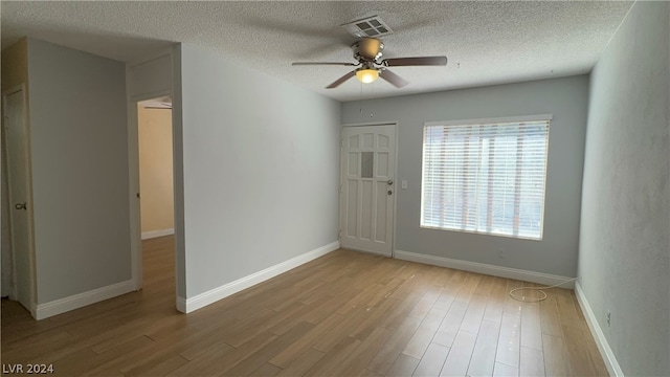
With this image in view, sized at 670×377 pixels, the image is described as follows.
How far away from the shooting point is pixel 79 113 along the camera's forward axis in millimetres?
2961

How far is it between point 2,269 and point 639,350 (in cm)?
527

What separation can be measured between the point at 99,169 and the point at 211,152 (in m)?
1.15

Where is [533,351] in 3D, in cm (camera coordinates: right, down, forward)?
(152, 125, 238)

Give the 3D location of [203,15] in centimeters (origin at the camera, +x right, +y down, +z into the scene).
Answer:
(-93, -123, 220)

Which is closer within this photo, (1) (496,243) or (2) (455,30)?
(2) (455,30)

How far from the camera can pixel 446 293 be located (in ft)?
11.3

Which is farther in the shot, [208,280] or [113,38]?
[208,280]

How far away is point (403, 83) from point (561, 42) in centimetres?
131

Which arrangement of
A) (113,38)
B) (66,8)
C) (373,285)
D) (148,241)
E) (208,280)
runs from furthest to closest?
(148,241) > (373,285) > (208,280) > (113,38) > (66,8)

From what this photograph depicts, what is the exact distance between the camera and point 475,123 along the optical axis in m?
4.06

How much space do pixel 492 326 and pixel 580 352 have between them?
0.61 metres

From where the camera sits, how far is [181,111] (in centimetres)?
282

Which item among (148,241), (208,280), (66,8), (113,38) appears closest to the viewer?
(66,8)

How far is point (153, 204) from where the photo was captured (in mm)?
5969

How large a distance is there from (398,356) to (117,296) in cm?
290

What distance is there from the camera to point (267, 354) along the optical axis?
2.31 meters

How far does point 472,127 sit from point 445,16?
7.40 feet

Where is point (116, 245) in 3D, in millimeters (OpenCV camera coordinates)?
(-2301, 601, 3275)

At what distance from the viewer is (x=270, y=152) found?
12.5 ft

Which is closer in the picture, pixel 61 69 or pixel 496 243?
pixel 61 69

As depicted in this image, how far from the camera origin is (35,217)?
2.72 m

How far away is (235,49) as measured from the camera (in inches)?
113
